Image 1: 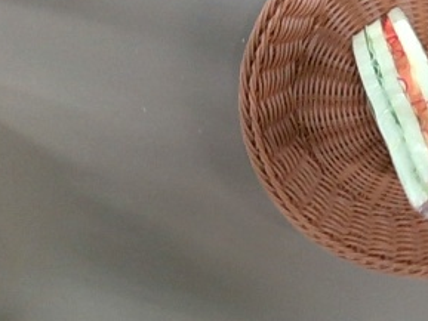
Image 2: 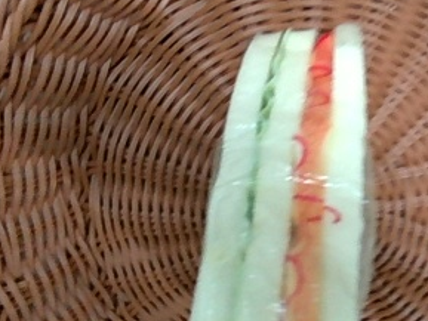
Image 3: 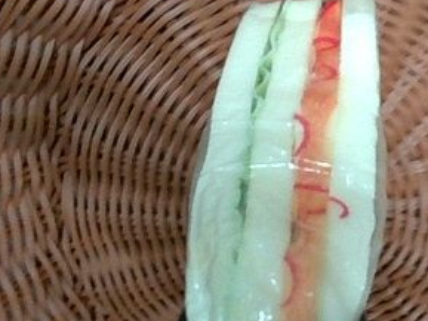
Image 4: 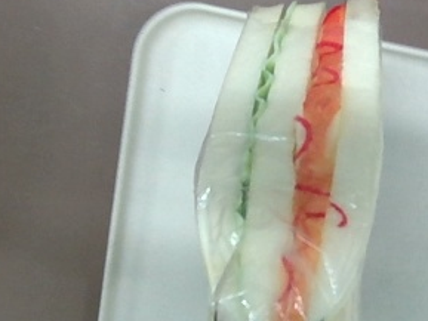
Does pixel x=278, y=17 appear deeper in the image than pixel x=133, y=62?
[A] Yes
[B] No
B
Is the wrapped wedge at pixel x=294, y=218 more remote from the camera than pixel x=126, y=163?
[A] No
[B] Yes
A
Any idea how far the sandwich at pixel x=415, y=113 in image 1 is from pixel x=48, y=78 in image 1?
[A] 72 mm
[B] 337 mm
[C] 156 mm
B
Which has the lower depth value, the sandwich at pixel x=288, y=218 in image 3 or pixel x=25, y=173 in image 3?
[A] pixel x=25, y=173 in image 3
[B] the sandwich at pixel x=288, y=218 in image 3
B
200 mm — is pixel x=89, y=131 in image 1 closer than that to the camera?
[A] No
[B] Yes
A
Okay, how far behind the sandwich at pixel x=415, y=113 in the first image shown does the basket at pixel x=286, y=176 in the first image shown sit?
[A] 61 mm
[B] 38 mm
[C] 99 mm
C
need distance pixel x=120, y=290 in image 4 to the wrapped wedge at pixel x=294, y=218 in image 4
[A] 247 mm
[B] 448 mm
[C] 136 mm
A
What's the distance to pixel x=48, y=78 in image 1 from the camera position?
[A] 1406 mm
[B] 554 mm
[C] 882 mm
B
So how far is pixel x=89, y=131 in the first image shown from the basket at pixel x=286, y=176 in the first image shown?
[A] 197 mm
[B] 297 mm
A
